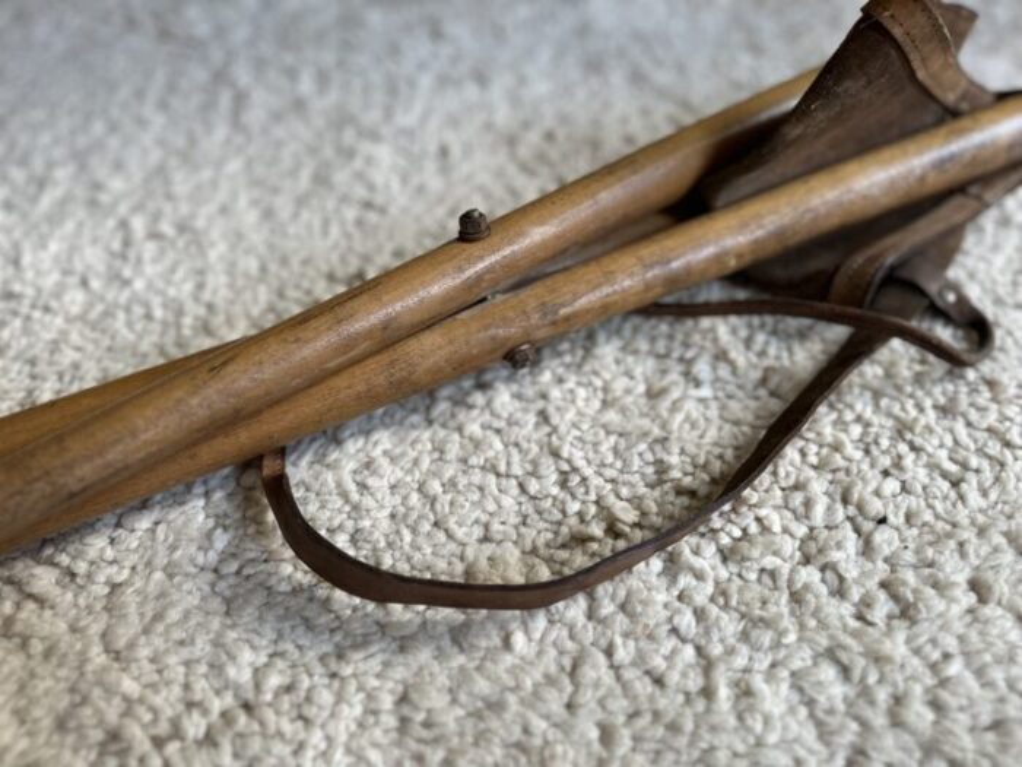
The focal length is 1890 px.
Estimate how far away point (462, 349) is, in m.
0.737
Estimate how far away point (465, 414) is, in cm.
77.7
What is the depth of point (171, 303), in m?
0.846
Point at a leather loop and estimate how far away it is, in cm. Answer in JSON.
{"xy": [735, 485], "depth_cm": 73.3}
